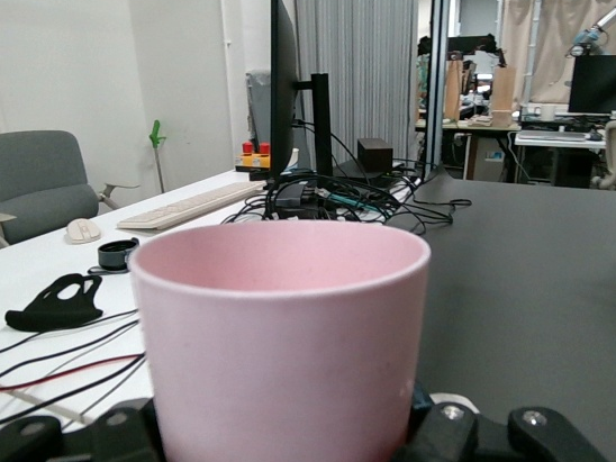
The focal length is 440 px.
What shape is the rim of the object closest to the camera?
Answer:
Round
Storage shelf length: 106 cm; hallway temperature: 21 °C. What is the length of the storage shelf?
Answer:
106 cm
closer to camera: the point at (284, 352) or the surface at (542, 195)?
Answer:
the point at (284, 352)
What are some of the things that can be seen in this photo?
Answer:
Pink cup, keyboard, mouse, monitor, cables, chair, desks
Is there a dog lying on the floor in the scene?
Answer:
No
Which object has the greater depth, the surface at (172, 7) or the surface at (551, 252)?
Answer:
the surface at (172, 7)
